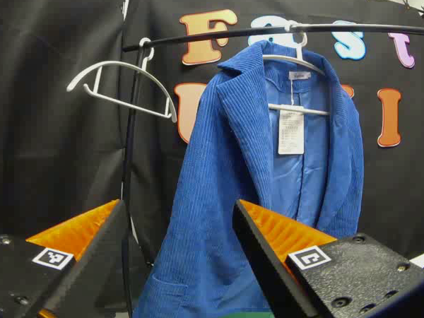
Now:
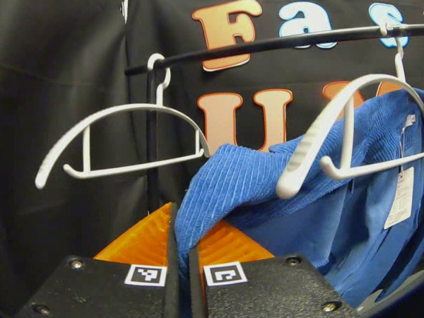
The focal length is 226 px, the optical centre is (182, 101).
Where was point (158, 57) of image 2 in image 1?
[147, 40]
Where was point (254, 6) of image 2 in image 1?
[231, 16]
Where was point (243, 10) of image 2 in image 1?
[221, 19]
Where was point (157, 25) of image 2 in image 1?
[149, 24]
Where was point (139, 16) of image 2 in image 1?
[136, 16]
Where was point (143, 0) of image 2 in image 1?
[142, 2]
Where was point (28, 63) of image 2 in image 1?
[50, 38]
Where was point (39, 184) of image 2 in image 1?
[73, 87]
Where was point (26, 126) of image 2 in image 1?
[40, 84]
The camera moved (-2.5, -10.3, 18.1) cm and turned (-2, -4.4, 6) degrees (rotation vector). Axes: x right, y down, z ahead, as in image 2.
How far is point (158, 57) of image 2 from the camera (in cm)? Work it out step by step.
Match in image 1: (147, 40)
Lens distortion: too large to triangulate
Depth by eye ≈ 35.8 cm
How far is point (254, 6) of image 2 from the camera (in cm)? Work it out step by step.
Match in image 1: (231, 16)
Lens distortion: too large to triangulate
Depth by eye ≈ 86.8 cm
